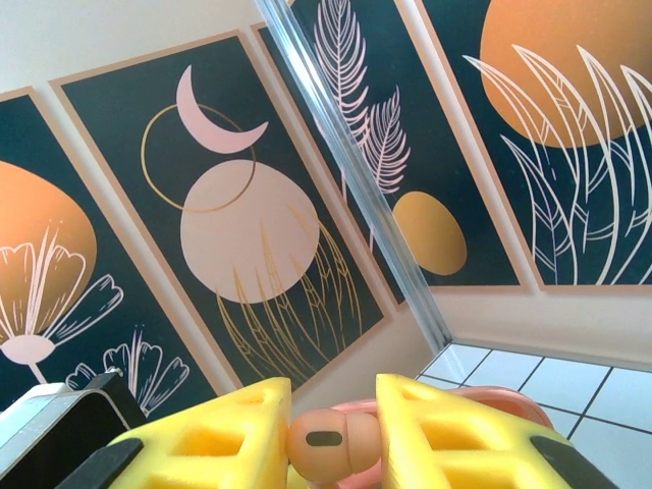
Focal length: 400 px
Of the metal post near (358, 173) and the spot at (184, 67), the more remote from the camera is the metal post near (358, 173).
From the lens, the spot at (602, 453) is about 17.9 inches away.
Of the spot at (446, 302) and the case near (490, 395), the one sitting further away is the spot at (446, 302).
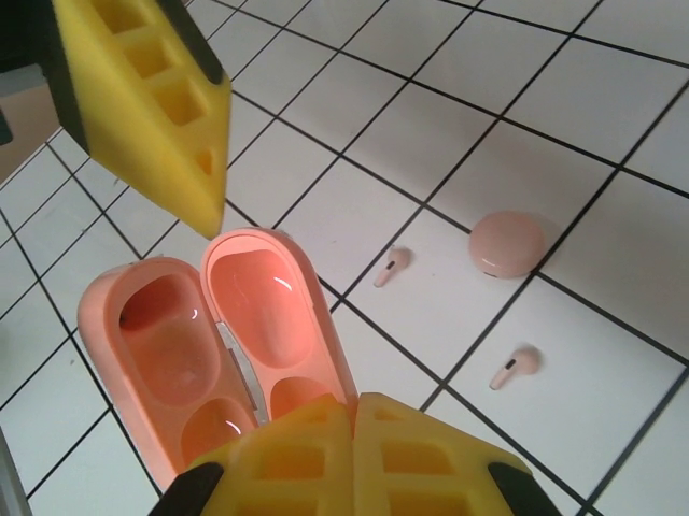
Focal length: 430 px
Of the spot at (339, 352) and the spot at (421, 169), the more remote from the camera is the spot at (421, 169).
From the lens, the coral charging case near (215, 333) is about 3.7 inches away.
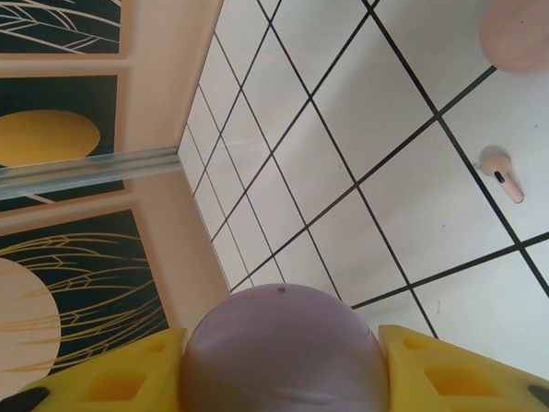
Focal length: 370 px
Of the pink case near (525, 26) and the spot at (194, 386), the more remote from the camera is the pink case near (525, 26).
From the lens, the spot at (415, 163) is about 10.8 inches away.
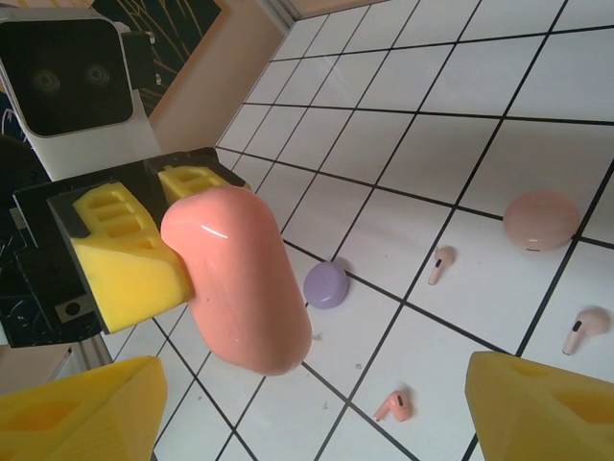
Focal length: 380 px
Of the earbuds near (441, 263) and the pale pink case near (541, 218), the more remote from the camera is the earbuds.
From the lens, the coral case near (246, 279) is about 4.1 inches away.
